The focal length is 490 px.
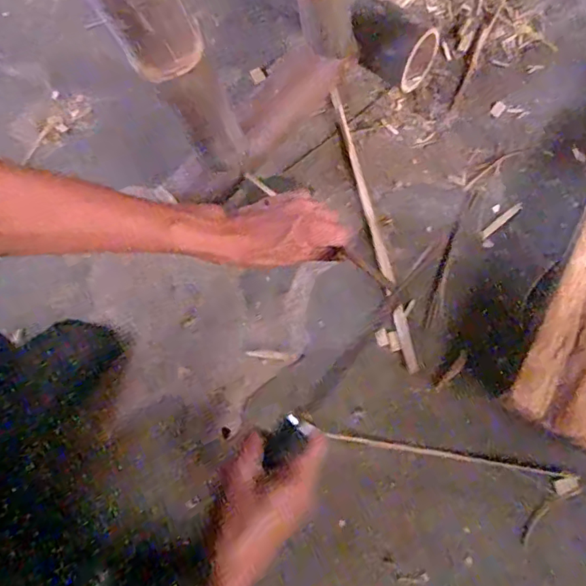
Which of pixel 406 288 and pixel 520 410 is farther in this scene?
pixel 406 288

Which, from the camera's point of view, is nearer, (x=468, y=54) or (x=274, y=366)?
(x=274, y=366)

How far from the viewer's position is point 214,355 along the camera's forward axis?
1.860 feet

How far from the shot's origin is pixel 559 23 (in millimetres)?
624

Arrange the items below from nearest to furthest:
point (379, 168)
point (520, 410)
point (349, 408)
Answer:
point (520, 410) → point (349, 408) → point (379, 168)

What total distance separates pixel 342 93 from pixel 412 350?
32.7 centimetres

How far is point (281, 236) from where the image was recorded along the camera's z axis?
1.487 ft

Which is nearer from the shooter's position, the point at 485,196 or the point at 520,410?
the point at 520,410

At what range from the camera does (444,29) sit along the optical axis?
24.68 inches

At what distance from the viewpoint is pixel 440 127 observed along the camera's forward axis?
600 mm

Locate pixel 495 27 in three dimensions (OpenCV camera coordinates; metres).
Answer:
(0.280, -0.368, 0.623)

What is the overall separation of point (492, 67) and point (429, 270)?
0.992 ft

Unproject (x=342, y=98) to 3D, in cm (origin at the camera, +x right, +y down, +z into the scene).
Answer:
(6.3, -24.5, 59.8)

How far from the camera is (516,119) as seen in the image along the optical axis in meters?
0.587

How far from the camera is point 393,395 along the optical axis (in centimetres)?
52.1

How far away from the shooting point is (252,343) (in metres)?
0.561

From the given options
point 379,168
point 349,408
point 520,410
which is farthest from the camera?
point 379,168

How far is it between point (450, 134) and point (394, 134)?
72 millimetres

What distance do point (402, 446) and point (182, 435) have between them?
22.4 centimetres

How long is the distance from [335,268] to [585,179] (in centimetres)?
32.6

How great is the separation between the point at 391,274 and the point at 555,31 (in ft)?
1.429

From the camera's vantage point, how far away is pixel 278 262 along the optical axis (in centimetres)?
47.1

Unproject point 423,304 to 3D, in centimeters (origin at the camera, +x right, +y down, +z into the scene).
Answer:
(14.8, 1.3, 55.1)
